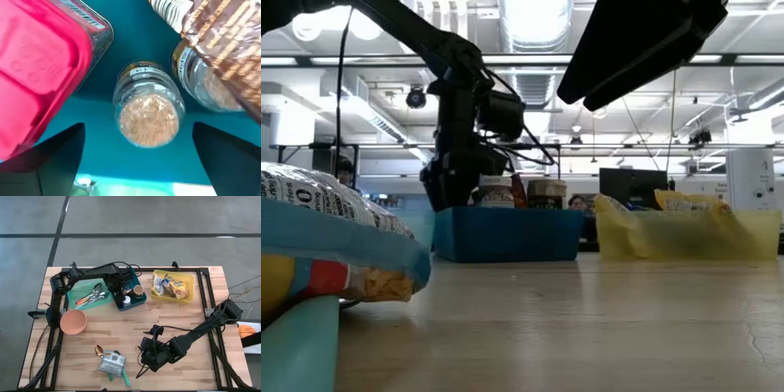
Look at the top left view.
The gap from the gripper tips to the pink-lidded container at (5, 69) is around 7.6 cm.
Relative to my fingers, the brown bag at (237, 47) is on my right.
